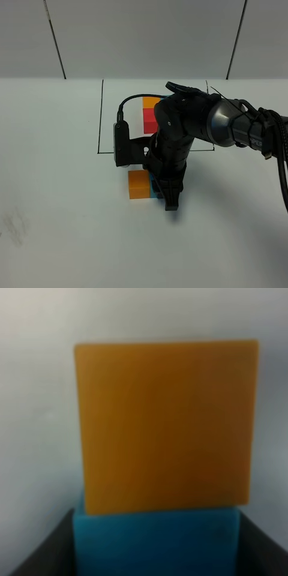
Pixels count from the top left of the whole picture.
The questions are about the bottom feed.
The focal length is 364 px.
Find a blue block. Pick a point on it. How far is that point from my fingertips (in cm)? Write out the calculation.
Where the fingertips would meet: at (143, 523), depth ≈ 12.0 cm
Blue block: at (156, 539), depth ≈ 9.2 cm
Ahead = object depth − fingertip depth = 9.2 − 12.0 = -2.8 cm
Right of the fingertips ≈ 0.3 cm
Down from the fingertips ≈ -0.3 cm
Distance = √(ahead² + right² + down²) = √((-2.8)² + 0.3² + (-0.3)²) = 2.8 cm
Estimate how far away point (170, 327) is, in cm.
11.2
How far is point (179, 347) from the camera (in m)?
0.078
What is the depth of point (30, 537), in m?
0.103
